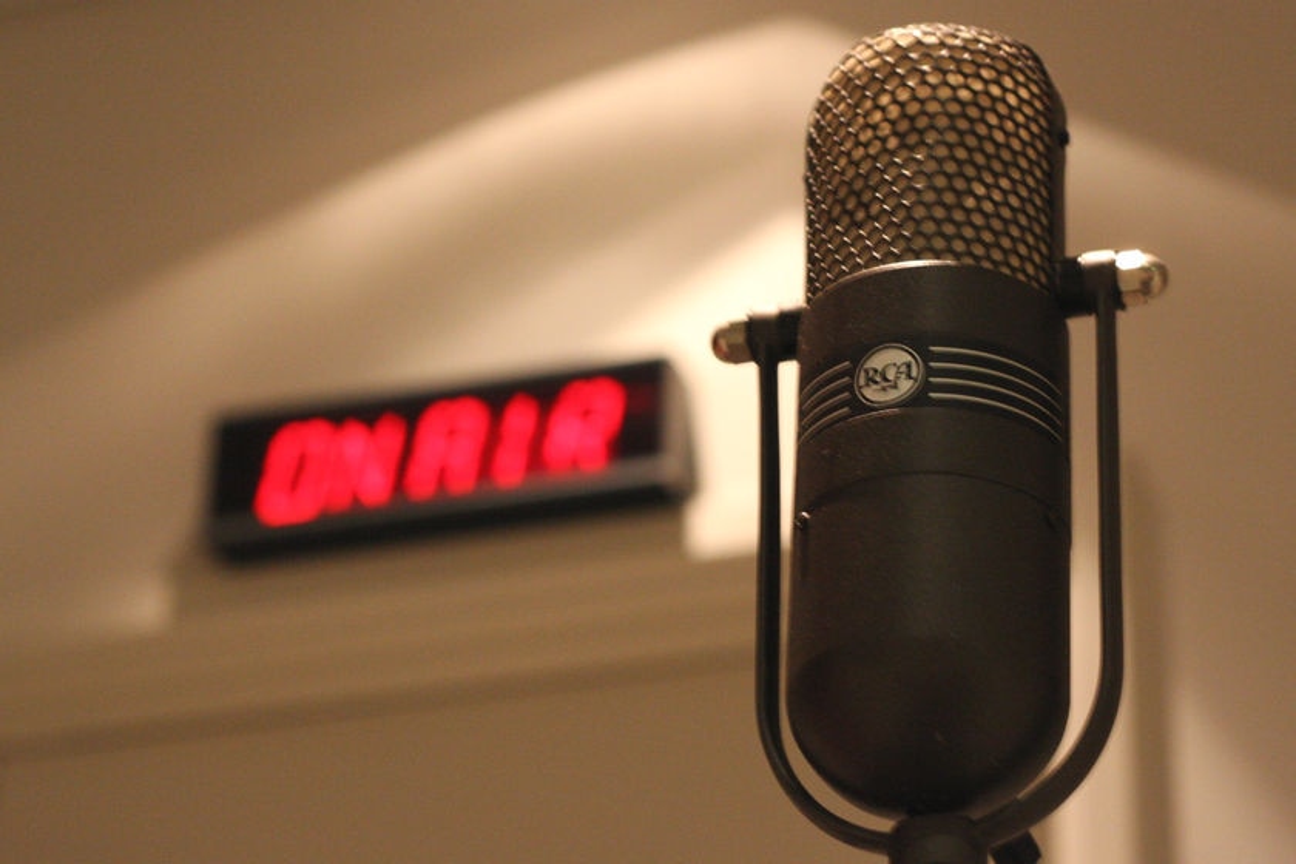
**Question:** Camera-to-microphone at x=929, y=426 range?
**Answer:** 90.8 centimetres

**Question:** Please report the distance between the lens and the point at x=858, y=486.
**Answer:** 91.0 centimetres

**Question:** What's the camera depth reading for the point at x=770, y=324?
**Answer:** 99.8 centimetres

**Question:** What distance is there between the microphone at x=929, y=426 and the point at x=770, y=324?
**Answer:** 10.5 centimetres

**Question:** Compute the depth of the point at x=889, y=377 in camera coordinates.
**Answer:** 91.9 centimetres

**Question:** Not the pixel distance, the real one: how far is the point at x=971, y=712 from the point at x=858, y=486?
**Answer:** 7.9 centimetres

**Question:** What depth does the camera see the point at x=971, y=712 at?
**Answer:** 87.2 centimetres

